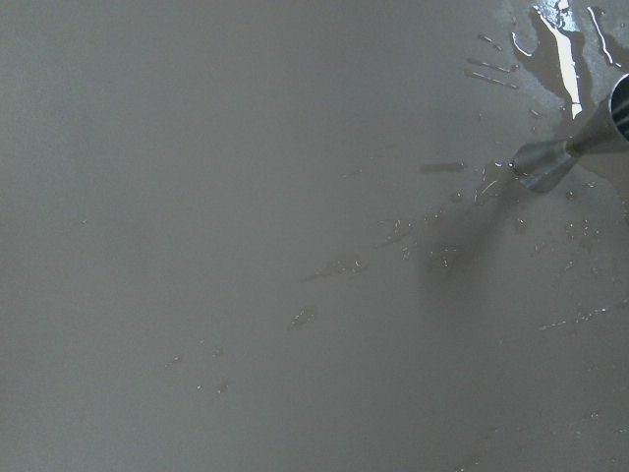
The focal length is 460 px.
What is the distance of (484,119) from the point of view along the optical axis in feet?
1.203

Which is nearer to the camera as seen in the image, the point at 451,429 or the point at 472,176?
the point at 451,429

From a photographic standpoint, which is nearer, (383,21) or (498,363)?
(498,363)

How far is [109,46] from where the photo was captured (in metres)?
0.361

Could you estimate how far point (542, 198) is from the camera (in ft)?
1.185

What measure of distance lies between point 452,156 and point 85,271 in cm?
29.5

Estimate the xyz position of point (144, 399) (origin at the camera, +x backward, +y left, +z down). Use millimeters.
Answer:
(-330, 123, 117)

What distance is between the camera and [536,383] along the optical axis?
13.52 inches

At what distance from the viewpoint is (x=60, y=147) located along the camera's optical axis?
349 millimetres

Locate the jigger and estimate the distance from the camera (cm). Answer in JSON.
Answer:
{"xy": [570, 152], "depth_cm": 31.5}

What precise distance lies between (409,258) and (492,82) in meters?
0.160

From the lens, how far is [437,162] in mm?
361

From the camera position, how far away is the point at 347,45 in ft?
1.212

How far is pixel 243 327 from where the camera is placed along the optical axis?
1.114 ft

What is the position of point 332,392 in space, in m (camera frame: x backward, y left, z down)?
(-0.337, -0.013, 0.114)

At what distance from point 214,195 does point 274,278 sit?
79 millimetres

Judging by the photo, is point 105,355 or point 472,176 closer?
point 105,355

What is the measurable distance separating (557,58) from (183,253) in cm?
34.1
